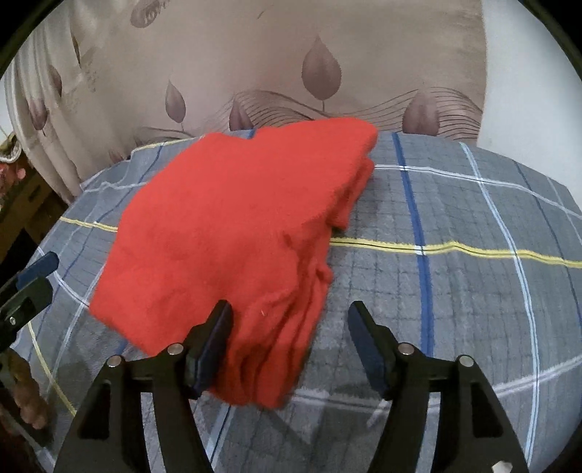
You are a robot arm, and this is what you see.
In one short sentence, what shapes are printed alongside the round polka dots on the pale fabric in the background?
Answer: The pale fabric in the background is printed with leaf-like or teardrop shapes rather than polka dots.
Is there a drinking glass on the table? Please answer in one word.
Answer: No
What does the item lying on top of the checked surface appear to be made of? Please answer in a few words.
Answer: Soft fabric
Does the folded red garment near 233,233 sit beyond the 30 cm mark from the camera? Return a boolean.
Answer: false
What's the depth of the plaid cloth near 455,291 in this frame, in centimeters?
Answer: ~11.8 cm
